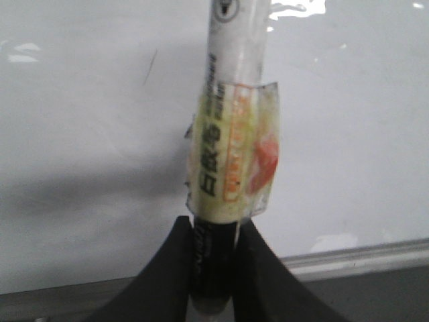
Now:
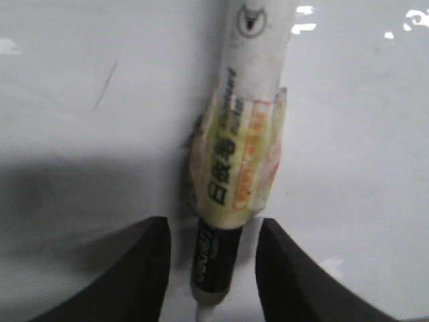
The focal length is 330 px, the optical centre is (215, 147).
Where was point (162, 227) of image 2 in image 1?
on the gripper
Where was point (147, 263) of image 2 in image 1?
on the gripper
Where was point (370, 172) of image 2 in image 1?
[343, 117]
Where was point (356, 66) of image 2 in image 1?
[320, 39]
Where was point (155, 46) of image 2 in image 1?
[179, 40]
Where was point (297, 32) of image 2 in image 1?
[276, 18]
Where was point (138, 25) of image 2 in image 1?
[167, 27]
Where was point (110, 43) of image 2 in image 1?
[150, 42]
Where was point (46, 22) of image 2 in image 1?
[109, 32]
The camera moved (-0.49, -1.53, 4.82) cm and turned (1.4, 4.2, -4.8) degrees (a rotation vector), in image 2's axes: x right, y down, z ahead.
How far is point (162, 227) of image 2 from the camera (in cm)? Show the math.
Same point in image 1: it moves with the camera, so can't triangulate
Estimated depth ≈ 10.2 cm
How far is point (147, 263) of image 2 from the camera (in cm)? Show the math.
Same point in image 1: it moves with the camera, so can't triangulate
Estimated depth ≈ 8.3 cm
